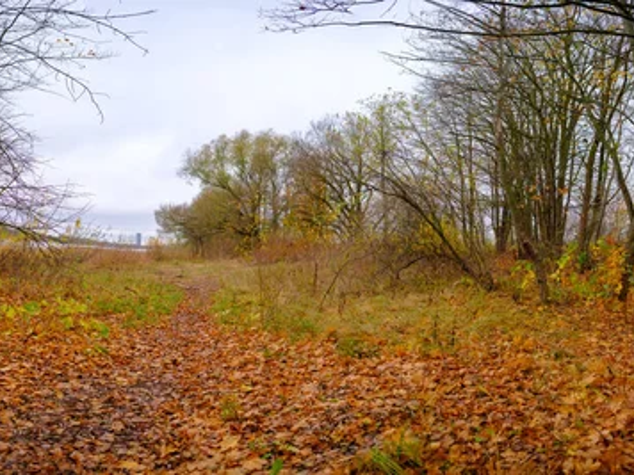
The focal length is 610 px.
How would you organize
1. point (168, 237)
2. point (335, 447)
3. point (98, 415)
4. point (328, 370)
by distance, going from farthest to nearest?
point (168, 237) > point (328, 370) > point (98, 415) > point (335, 447)

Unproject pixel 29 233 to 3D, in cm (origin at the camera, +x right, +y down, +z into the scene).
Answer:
(-460, -6, 959)

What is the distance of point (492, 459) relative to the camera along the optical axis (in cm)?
418

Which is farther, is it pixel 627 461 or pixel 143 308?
pixel 143 308

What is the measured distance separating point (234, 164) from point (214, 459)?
37.7m

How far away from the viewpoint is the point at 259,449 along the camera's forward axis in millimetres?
4953

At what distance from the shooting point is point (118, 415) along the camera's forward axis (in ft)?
19.7

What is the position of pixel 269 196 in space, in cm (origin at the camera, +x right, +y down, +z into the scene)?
(-308, -265, 3953)

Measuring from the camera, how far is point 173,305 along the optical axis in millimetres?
14936

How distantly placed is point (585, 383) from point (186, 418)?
375 centimetres

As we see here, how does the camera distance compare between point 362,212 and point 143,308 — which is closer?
point 143,308

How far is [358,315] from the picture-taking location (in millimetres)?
11405

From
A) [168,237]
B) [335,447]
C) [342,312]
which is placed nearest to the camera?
[335,447]

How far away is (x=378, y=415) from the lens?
5.42 metres

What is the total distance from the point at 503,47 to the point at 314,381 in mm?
7317

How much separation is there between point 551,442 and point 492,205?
52.4ft

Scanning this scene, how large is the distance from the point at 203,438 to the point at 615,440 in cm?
323

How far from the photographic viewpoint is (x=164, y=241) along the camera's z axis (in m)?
37.0

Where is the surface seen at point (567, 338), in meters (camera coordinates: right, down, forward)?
(3.43, 1.40, 8.56)

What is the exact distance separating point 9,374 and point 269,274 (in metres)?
11.8

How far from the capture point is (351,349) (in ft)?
27.4

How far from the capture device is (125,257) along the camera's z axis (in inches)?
1105
